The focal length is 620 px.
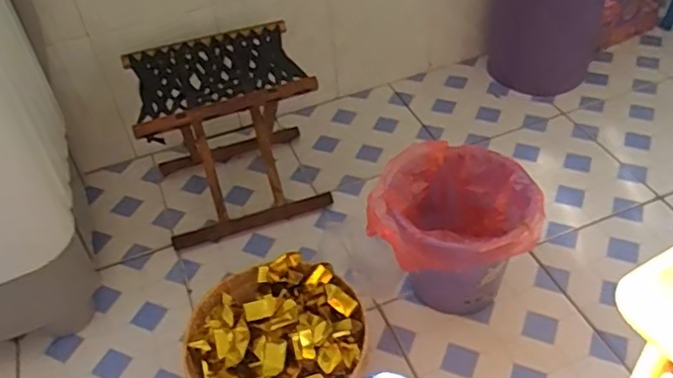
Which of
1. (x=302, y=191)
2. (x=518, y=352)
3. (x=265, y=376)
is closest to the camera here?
(x=265, y=376)

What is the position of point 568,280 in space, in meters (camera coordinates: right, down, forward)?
(0.415, 0.164, 1.100)

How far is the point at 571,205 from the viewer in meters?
1.22

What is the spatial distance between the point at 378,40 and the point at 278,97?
0.52 meters

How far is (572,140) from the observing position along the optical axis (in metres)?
1.38

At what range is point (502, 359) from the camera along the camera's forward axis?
100.0 cm

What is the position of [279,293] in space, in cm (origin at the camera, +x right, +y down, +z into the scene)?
(-9.4, 17.2, 101.4)

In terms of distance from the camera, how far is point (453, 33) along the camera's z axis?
1.57 meters

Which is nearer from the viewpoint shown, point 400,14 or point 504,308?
point 504,308

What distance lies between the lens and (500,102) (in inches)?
58.78

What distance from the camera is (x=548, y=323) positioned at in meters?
1.04

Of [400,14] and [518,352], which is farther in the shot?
[400,14]

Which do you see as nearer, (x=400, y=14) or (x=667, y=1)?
(x=400, y=14)

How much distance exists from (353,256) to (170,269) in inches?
14.55

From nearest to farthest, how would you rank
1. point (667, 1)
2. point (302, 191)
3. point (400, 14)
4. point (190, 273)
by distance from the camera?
point (190, 273) < point (302, 191) < point (400, 14) < point (667, 1)

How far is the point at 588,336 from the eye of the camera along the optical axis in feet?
3.29

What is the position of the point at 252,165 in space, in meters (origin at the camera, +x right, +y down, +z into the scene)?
(-0.194, -0.054, 1.431)

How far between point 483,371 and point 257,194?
1.981ft

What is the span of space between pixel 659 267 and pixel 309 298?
60.5 cm

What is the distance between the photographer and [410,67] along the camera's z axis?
62.99 inches

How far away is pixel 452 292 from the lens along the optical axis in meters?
1.02

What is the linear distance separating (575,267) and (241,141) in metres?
0.77

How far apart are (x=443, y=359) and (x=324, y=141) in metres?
0.62
